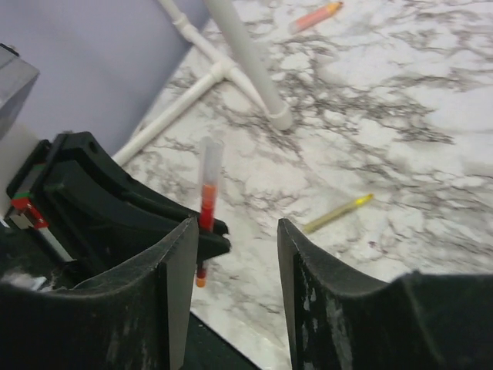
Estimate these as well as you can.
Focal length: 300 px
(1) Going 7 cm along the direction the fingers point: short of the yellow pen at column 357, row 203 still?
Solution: yes
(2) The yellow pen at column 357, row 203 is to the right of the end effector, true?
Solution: yes
